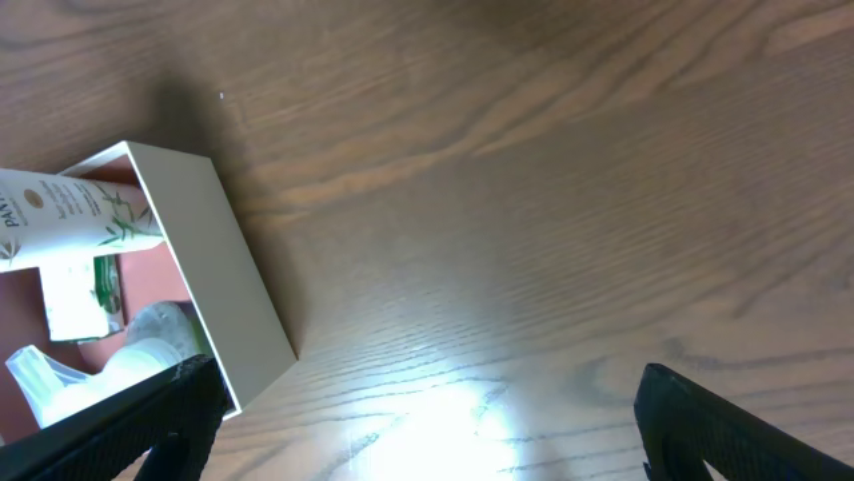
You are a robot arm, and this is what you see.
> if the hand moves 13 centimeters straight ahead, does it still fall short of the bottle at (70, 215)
Yes
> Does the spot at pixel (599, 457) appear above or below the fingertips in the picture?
Below
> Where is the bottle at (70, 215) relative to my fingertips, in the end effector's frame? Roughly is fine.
Left by 21 centimeters, then down by 2 centimeters, then forward by 16 centimeters
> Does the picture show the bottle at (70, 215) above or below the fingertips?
Above
